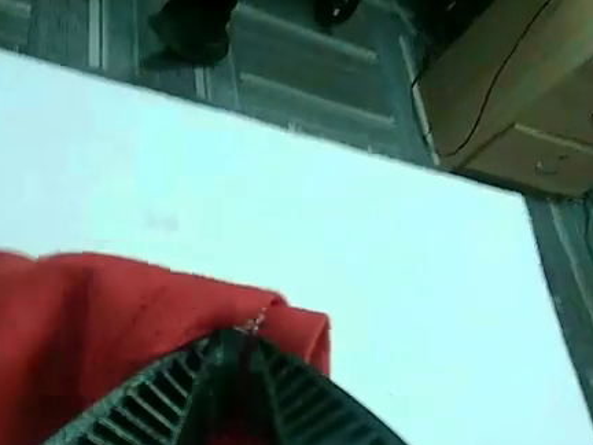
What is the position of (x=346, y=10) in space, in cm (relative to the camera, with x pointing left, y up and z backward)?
(-13.3, 56.5, -171.0)

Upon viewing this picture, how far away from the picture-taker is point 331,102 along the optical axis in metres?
1.537

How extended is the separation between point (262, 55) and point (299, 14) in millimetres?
240

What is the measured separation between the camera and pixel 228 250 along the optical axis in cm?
27.3

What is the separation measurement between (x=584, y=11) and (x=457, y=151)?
0.417 metres

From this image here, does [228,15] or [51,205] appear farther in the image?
[228,15]

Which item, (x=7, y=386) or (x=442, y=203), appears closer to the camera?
(x=7, y=386)

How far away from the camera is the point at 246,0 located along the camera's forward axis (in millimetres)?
1572

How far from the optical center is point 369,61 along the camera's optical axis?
171.8 cm

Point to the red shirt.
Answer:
[26,333]

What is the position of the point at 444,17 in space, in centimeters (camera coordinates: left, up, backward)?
(-47.0, 65.3, -205.7)

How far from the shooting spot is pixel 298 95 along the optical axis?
1488 mm

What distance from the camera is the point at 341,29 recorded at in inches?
67.86

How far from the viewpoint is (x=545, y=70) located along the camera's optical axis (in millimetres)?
1484

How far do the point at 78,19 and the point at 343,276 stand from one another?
116.3cm

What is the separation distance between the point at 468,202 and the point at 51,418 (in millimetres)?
292

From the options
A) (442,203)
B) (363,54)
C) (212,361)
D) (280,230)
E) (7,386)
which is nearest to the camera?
(212,361)

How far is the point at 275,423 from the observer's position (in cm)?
10.3
